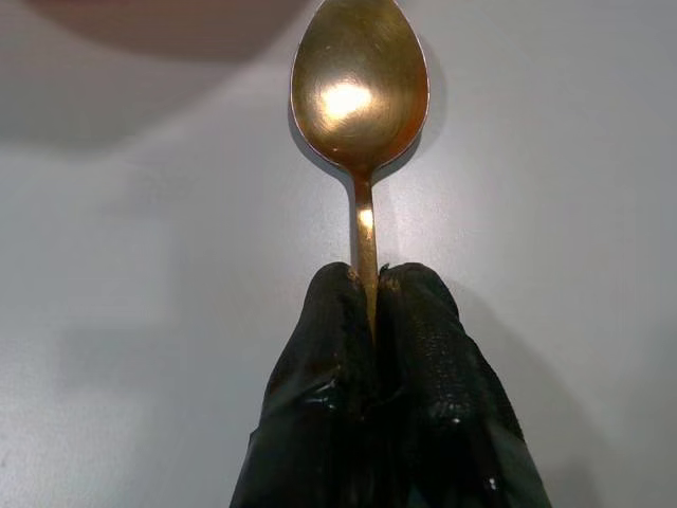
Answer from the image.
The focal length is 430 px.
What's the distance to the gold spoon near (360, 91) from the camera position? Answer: 11.3 centimetres.
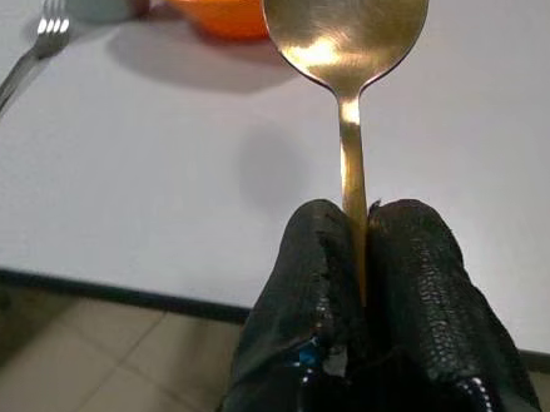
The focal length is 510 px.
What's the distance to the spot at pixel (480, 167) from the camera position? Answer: 28.7 centimetres.
